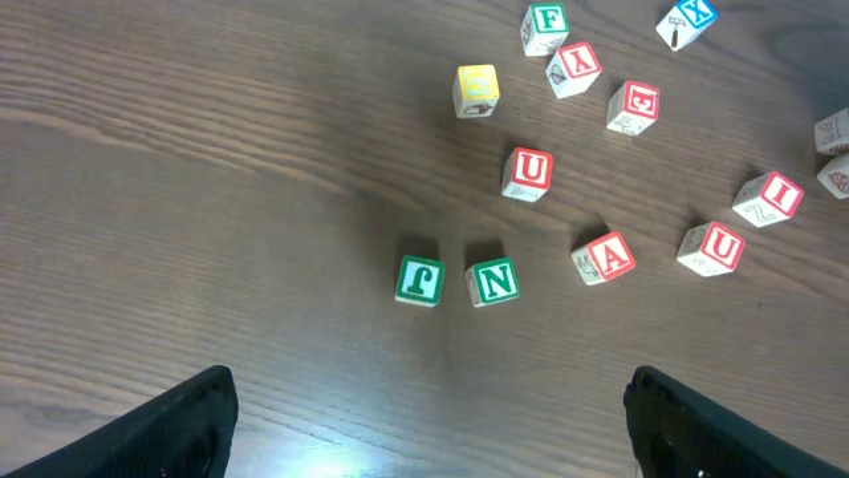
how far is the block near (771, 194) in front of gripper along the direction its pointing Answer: Approx. 25.5 centimetres.
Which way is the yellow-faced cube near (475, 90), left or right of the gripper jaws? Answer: Right.
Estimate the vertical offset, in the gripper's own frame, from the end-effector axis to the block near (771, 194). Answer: Down 4.6 centimetres.
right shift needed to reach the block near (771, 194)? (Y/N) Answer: Y.
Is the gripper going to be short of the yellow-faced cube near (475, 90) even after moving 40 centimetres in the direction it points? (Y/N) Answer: N.
